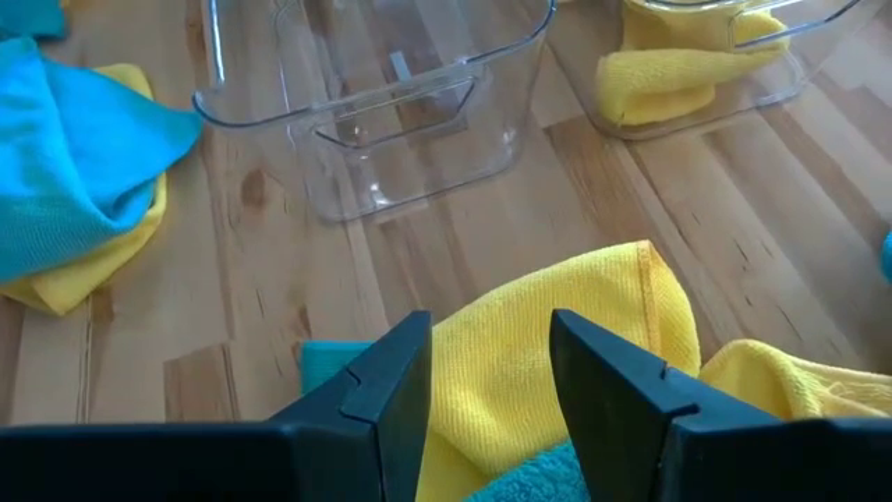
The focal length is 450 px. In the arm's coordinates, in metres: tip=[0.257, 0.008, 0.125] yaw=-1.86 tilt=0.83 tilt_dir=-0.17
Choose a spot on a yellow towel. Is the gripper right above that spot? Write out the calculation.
Yellow towel: pixel (519, 352)
Where the gripper would land: (506, 397)
Gap right in the image ≈ 0.007 m
Gap up in the image ≈ 0.019 m
Image right, in the arm's axes = (cos(yaw), sin(yaw)) = (cos(-1.86), sin(-1.86)) = (-0.285, -0.958)
Image up, in the arm's axes = (-sin(yaw), cos(yaw)) = (0.958, -0.285)
Move = gap right * image right + gap up * image up = 0.007 * (-0.285, -0.958) + 0.019 * (0.958, -0.285) = (0.016, -0.012) m
Goal = tip + move = (0.257, 0.008) + (0.016, -0.012) = (0.273, -0.004) m
Length of the move = sqrt(0.016^2 + (-0.012)^2) = 0.02000 m
Lined up (within 0.02 m)? 0.02000 >= 0.02, so no
